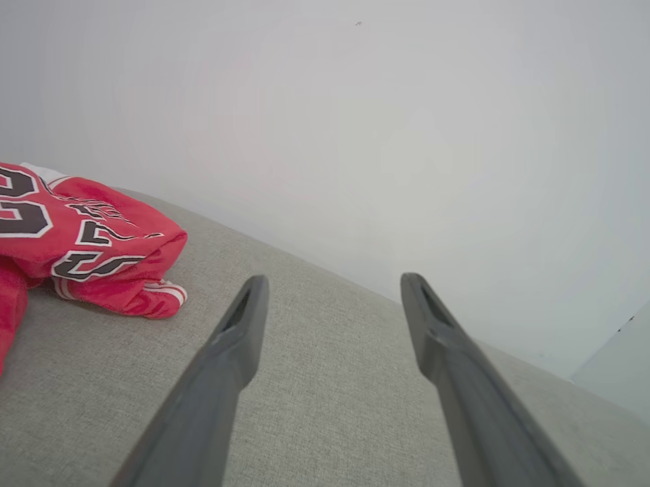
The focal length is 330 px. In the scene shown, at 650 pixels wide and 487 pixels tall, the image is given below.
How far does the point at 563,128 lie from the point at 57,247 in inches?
27.08

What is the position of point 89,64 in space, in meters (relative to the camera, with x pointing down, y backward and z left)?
(-0.295, -0.536, 0.389)

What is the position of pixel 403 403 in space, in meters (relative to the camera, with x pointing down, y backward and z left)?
(0.150, -0.309, -0.074)

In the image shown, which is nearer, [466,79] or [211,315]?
[211,315]

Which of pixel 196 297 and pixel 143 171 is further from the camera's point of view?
pixel 143 171

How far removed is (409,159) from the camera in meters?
0.568

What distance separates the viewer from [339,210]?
24.10 inches

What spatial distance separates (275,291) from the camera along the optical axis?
15.10 inches

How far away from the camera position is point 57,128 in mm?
582

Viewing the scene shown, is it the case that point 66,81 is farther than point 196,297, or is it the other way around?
point 66,81

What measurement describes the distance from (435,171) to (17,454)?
587 millimetres

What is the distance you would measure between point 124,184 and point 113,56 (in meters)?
0.215

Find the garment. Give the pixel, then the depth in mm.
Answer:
(6, 230), 197 mm

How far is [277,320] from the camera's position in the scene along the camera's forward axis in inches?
13.34

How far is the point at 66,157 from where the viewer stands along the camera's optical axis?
1.977 feet

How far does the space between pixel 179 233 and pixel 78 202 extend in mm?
80

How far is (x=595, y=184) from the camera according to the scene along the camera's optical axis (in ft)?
1.865

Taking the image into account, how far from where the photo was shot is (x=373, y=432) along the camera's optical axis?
0.883 feet
